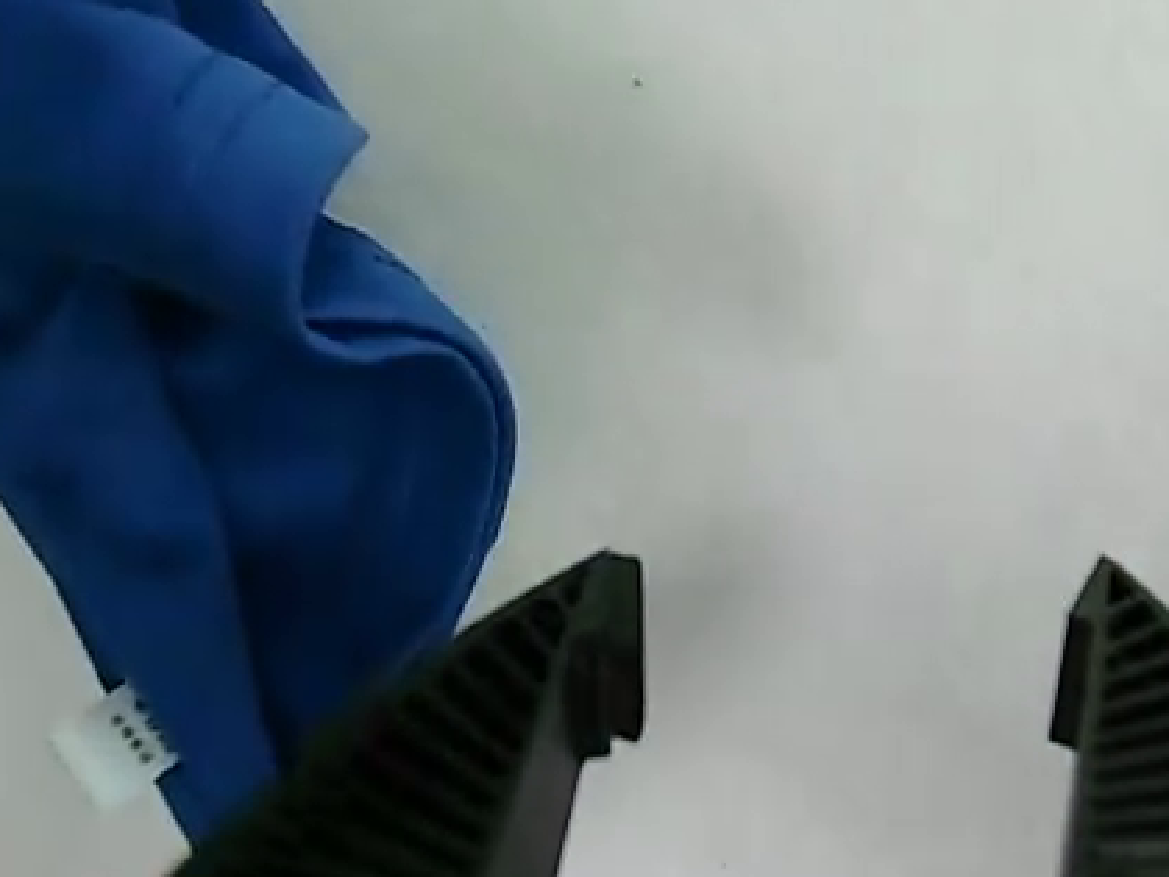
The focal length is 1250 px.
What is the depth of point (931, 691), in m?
0.176
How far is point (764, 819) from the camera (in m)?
0.187
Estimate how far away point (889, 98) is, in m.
0.158
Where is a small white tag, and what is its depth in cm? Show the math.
Position in the image: (115, 739)
Edges: (85, 708), (142, 794)
Size in pixels = sqrt((142 - 85)^2 + (794 - 708)^2) = 103 px
True size: about 1.4 cm
Distance from the camera = focal length * true size / size in pixels = 1250 * 1.4 / 103 = 17.0 cm
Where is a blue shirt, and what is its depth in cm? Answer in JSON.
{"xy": [148, 251], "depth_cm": 13.7}
